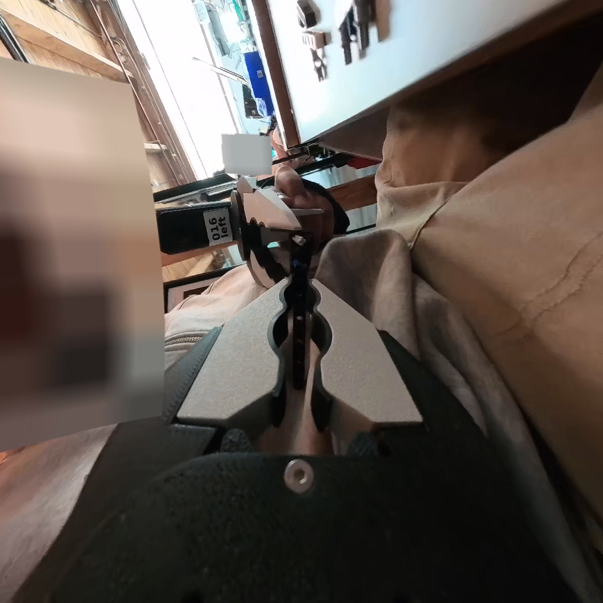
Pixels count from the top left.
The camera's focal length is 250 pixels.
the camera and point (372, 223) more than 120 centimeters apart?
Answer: Yes
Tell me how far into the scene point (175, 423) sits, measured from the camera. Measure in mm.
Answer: 63 millimeters
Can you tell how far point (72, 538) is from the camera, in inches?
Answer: 1.8 inches
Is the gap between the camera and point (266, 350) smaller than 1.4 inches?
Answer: No
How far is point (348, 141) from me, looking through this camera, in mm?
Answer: 654 millimeters
